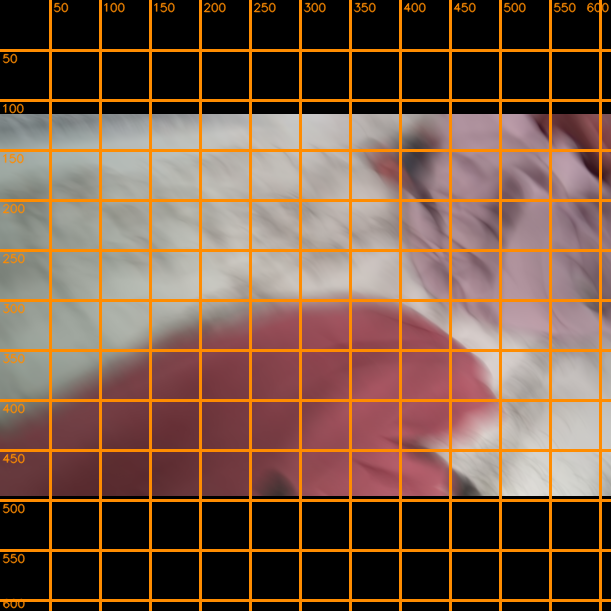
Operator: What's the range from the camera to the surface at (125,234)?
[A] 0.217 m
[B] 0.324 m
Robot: B
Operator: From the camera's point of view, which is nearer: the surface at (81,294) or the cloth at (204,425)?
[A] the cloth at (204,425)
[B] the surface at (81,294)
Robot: A
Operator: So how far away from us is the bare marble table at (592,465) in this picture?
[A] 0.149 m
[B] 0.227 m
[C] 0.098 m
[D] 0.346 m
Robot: B
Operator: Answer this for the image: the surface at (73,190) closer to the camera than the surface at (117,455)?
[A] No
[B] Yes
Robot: A
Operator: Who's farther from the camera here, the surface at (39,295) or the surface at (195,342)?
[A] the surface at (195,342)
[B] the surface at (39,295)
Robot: B
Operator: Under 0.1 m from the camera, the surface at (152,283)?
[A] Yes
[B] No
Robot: B
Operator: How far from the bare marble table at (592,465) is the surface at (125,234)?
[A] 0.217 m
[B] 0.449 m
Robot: B
